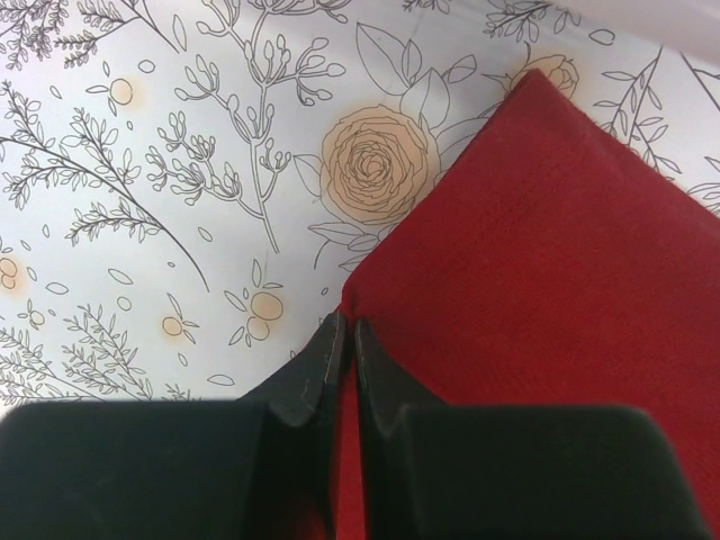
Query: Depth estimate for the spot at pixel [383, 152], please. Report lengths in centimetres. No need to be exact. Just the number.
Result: 15
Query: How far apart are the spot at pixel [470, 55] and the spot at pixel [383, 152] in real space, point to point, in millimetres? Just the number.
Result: 39
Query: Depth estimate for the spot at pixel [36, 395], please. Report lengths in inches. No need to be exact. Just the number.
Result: 8
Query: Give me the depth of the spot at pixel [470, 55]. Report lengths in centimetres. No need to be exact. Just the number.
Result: 13
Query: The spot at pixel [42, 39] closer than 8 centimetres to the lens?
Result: no
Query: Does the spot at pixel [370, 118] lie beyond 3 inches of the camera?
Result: yes
